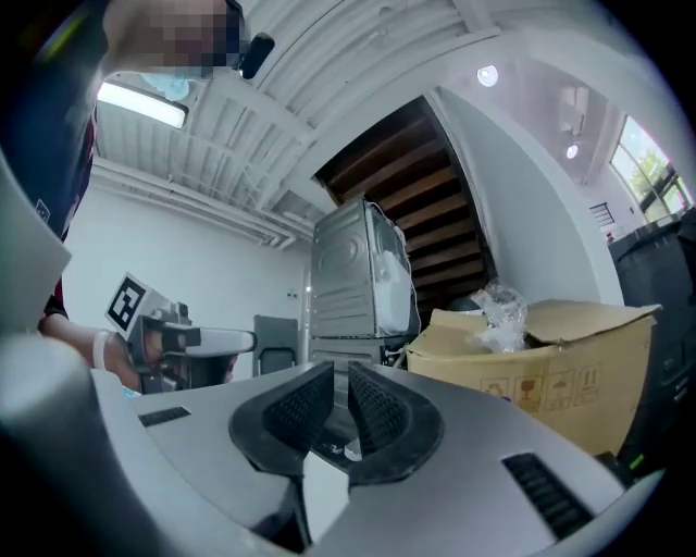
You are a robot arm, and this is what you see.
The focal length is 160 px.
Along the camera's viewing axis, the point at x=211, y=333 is 0.14 metres out.
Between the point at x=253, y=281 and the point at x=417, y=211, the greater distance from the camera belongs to the point at x=253, y=281.
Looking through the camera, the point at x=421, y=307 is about 2.16 metres away.
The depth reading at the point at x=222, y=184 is 1.60 metres.
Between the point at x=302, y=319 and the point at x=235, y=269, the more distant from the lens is the point at x=302, y=319.
